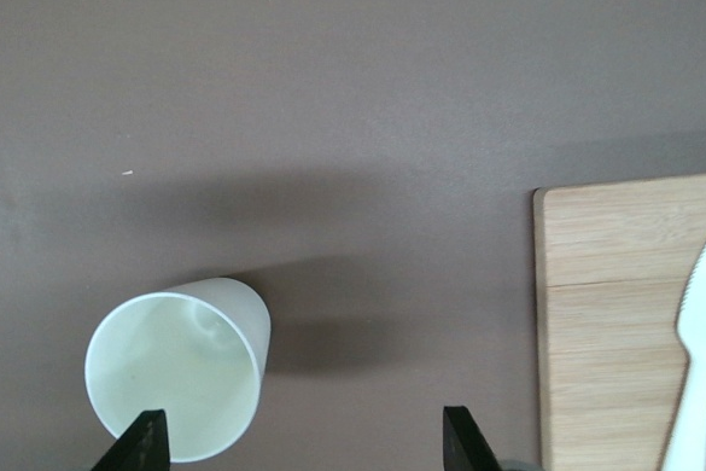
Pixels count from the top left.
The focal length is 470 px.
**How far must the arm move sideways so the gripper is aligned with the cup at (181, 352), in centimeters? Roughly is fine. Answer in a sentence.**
The lateral offset of the cup at (181, 352) from the gripper fingertips is 8 cm left.

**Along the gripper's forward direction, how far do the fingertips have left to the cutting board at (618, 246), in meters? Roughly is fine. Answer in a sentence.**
Depth-wise, along the approach, the cutting board at (618, 246) lies in front of the fingers by 0.09 m.

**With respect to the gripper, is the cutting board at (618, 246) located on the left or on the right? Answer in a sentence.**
The lateral correction needed for the cutting board at (618, 246) is to the right.

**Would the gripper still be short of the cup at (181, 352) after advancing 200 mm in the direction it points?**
No

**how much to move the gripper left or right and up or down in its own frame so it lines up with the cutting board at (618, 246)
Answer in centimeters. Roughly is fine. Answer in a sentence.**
It's 16 cm right and 5 cm up in the gripper's frame.

